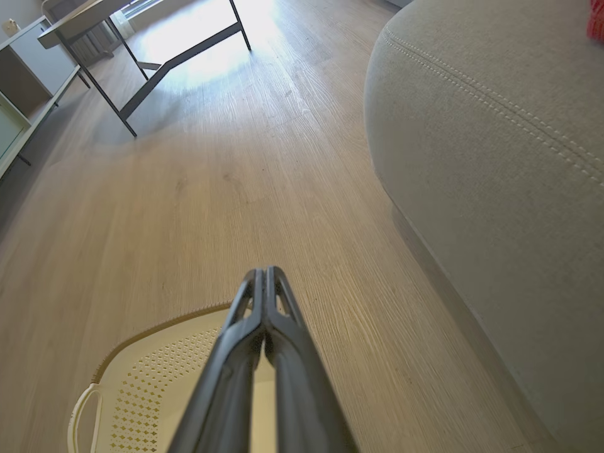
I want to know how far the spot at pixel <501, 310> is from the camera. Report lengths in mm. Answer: 292
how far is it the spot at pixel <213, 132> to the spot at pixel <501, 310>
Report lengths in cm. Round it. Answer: 100
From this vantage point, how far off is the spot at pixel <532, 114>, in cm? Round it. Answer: 22
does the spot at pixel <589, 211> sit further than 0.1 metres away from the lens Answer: Yes.
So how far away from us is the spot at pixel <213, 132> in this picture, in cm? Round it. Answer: 106
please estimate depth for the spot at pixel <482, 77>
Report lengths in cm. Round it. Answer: 26
